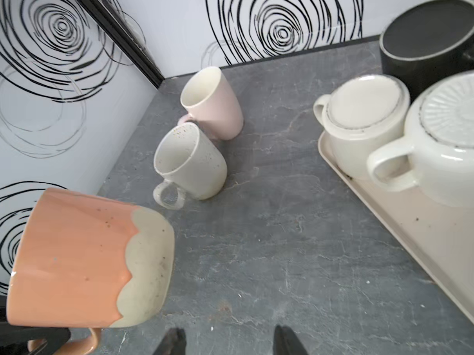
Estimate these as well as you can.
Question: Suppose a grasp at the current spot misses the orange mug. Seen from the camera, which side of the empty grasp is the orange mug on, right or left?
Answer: Left.

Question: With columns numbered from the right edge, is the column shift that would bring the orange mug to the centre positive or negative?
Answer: Negative.

